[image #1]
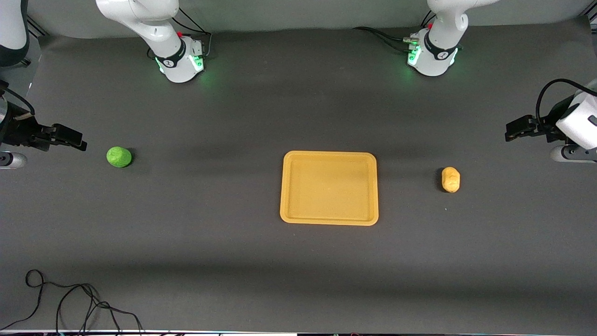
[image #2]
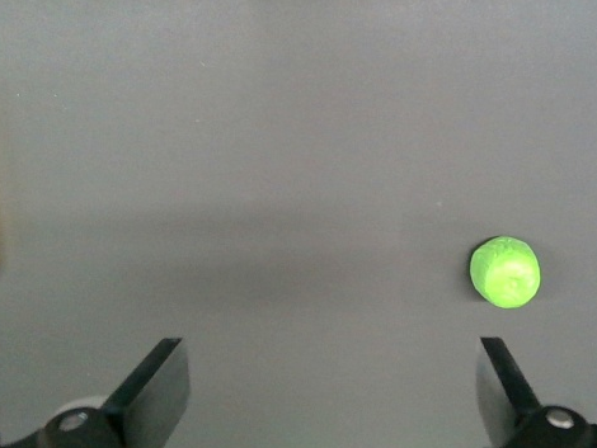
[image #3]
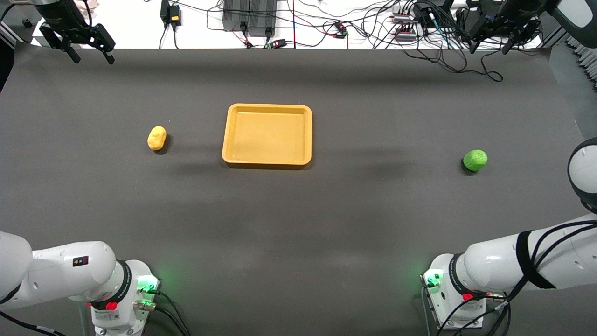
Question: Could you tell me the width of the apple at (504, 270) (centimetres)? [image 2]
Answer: To grasp the apple at (504, 270), the gripper must open about 7.6 cm.

